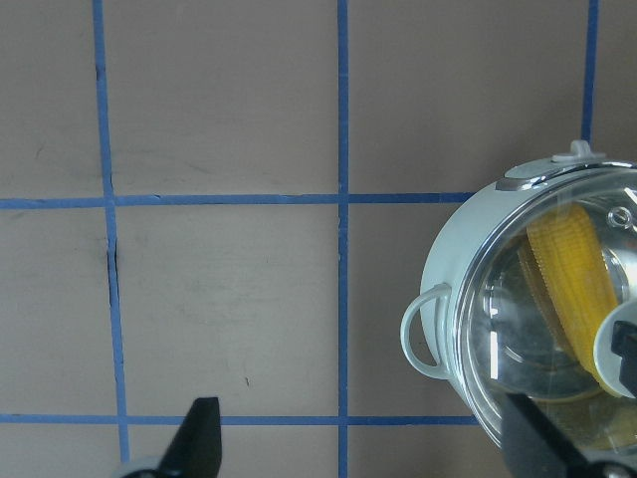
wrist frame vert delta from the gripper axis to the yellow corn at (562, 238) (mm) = up by 36
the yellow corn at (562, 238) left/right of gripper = right
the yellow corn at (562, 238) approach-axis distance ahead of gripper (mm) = 217
